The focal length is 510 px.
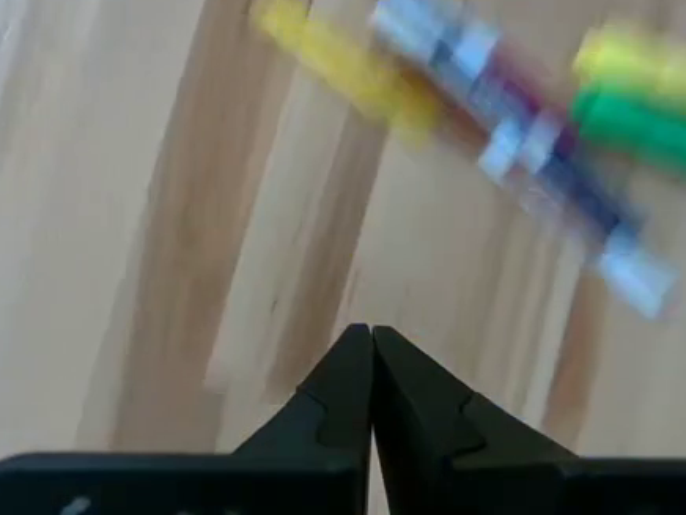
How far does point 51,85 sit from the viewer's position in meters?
0.207

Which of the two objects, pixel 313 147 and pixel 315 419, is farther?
pixel 313 147

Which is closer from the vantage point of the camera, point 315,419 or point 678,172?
point 315,419

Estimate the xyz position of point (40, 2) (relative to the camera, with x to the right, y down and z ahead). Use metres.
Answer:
(-0.127, -0.106, 0.209)

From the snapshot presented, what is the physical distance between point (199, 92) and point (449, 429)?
18.3cm

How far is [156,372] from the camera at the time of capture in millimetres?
200

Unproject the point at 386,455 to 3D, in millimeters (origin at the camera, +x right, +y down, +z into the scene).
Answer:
(7, 34, 88)

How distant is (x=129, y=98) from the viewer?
0.678 feet

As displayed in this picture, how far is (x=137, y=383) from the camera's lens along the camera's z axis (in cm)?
20.0

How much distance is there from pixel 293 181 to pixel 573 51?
4.89 inches

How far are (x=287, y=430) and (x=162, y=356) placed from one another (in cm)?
15.4

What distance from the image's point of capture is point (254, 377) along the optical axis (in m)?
0.200

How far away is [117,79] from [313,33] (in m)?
0.083

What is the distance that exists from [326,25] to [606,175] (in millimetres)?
127

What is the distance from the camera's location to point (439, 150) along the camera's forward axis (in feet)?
0.671

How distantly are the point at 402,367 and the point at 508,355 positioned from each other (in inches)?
5.13

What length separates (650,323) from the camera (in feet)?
0.657

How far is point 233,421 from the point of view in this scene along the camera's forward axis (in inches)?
7.85

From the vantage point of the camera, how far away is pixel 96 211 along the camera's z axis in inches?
8.04

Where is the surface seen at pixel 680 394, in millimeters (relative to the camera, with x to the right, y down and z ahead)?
(131, 53, 199)
